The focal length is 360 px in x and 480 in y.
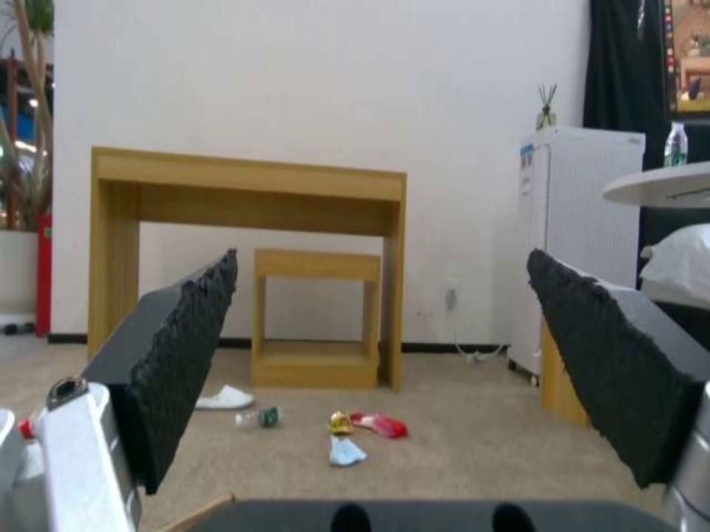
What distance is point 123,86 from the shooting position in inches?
80.52

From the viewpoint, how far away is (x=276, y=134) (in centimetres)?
216.1

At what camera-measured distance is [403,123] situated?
7.422ft

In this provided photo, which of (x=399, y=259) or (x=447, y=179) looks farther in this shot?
(x=447, y=179)

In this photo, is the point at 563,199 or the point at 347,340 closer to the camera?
the point at 563,199

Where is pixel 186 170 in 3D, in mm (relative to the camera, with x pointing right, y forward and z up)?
(-718, 1528, 301)

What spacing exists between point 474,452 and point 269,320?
135.6 cm

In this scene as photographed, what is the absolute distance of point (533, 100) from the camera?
2377 mm

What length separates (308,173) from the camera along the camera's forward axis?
5.242 ft

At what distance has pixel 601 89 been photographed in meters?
2.382

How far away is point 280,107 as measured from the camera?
7.091 ft

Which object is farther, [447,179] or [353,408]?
[447,179]

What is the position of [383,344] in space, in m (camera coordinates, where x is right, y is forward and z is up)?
(0.151, 1.812, -0.307)

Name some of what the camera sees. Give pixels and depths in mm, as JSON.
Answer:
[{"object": "white appliance", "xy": [577, 221], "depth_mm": 1780}]

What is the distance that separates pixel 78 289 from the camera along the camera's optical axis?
202.4 cm

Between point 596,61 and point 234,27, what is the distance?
2.360 metres

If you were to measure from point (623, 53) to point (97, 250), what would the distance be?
3229 mm

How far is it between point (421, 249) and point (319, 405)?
44.67 inches
